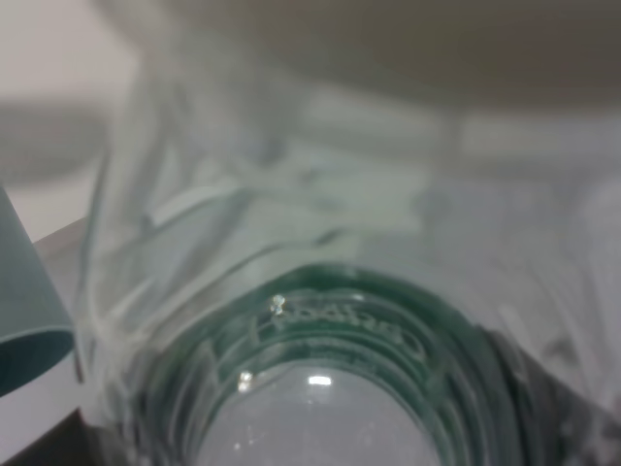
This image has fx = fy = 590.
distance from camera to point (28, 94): 23.6 centimetres
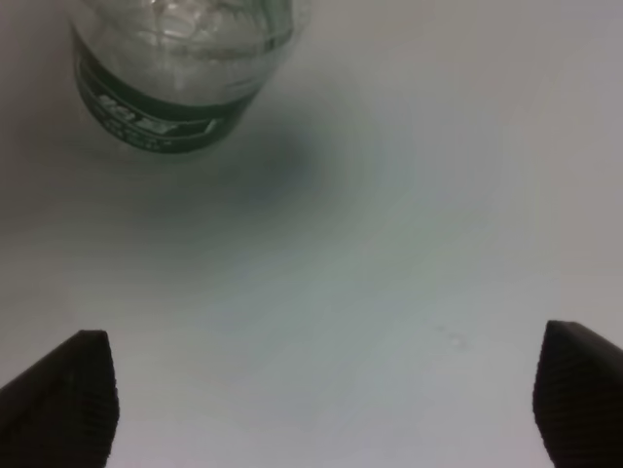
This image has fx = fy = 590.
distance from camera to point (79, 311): 22.3 centimetres
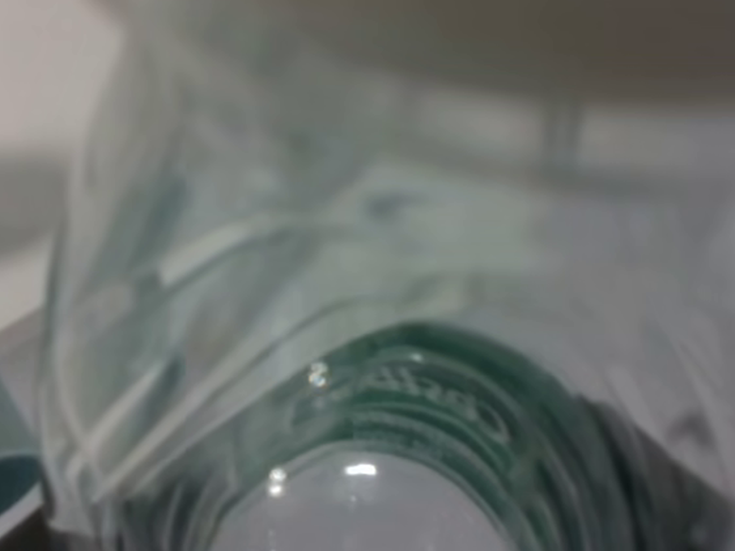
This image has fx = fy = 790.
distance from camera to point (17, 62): 23.0 centimetres
